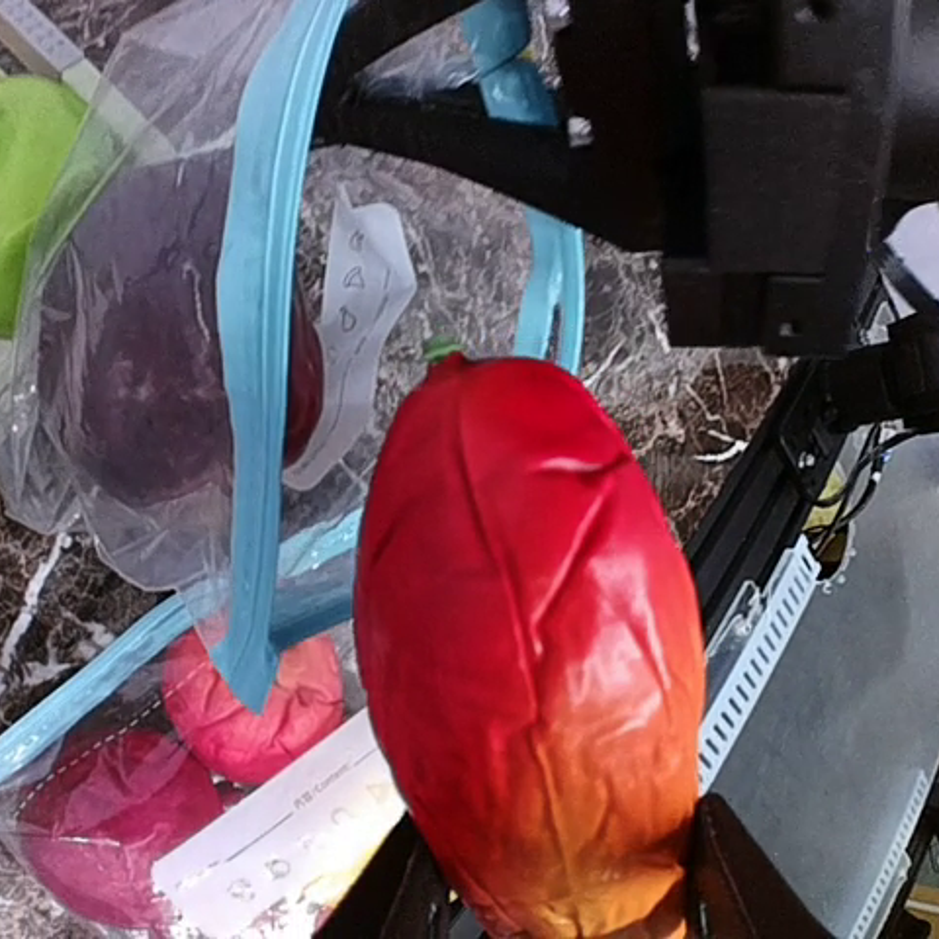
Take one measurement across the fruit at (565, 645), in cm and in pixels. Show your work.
Real span ≈ 4.2 cm
Edge pixels: (357, 645), (703, 645)
Span in the image = 703 - 357 = 346 px
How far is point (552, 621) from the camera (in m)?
0.068
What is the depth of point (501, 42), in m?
0.102
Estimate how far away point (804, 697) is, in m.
0.466
